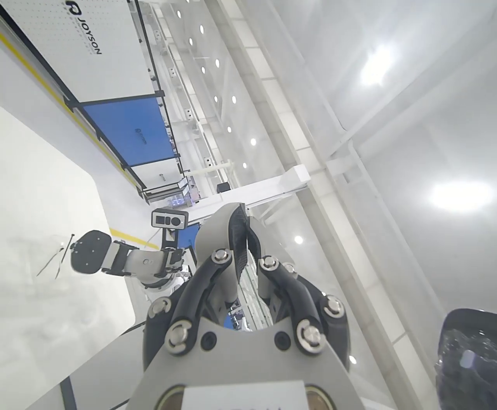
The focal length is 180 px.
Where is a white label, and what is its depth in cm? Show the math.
Location: (275, 395)
Edge pixels: (183, 395), (305, 395)
Apparent span = 305 - 183 = 122 px
Actual span ≈ 3.2 cm
Distance from the camera = focal length × actual span / apparent span = 180 × 3.2 / 122 = 4.7 cm
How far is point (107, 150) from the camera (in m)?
2.572
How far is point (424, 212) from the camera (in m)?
1.930
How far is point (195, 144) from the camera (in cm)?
468.2
